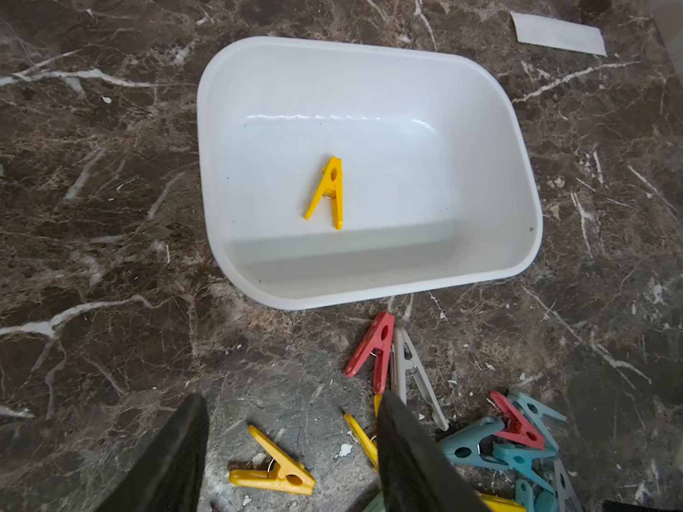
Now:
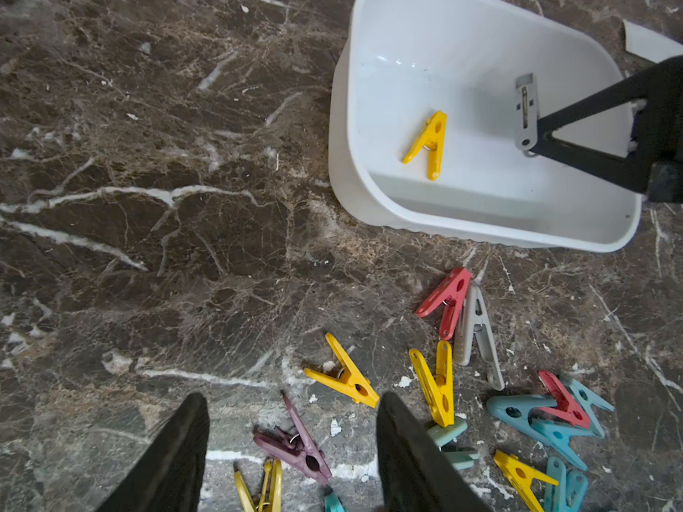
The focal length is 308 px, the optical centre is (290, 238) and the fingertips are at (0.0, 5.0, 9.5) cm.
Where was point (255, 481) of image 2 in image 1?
out of view
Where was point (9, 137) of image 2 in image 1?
out of view
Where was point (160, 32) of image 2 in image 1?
[12, 149]
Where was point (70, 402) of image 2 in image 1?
out of view
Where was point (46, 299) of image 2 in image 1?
out of view
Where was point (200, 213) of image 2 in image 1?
[87, 334]
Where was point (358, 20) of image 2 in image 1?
[202, 107]
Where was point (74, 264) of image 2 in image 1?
out of view
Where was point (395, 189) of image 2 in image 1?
[301, 250]
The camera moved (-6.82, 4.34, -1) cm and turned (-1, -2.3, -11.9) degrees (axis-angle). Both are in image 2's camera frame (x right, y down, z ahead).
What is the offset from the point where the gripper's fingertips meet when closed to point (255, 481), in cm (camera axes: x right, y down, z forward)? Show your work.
Same point in image 1: out of view, so can't triangulate
Estimated depth: about 19.9 cm
Right of the camera: about -2.3 cm
Down from the camera: about 14.8 cm
From the fingertips = (right, down, depth) - fingertips = (-2.3, 14.8, 19.9) - (0.0, 5.0, 9.5) = (-2.3, 9.8, 10.4) cm
If I closed now, would that point be between the fingertips? no
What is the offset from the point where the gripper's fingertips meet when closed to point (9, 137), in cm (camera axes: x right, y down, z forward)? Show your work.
Same point in image 1: out of view, so can't triangulate
Estimated depth: about 18.9 cm
Right of the camera: about -17.3 cm
Down from the camera: about -5.9 cm
From the fingertips = (right, down, depth) - fingertips = (-17.3, -5.9, 18.9) - (0.0, 5.0, 9.5) = (-17.3, -10.9, 9.4) cm
If I closed now, would that point be between the fingertips? no
